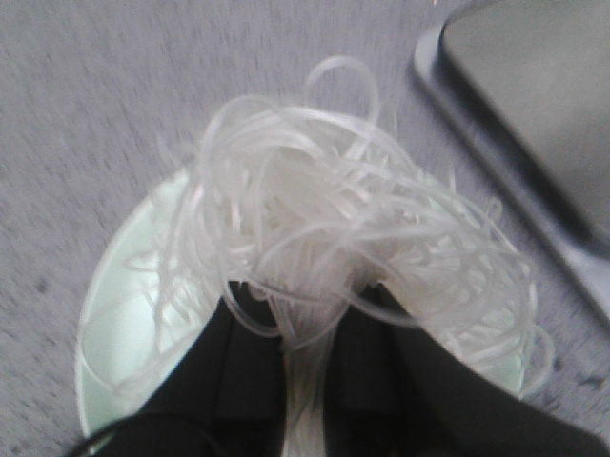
> Estimate the distance between the camera and the surface at column 367, row 45. [mm] Roughly is fine. Just the number.
289
> Estimate the distance between the camera and the surface at column 392, row 115. [mm] Roughly is fine. Just the number.
264
> Estimate the distance between the camera and the surface at column 308, row 278. [mm] Roughly is fine. Just the number.
109
> Estimate the distance between the camera and the surface at column 27, row 21. [mm] Roughly is fine. Just the number.
311
> Estimate the distance between the camera and the surface at column 378, row 327. [mm] Roughly is fine. Just the number.
97
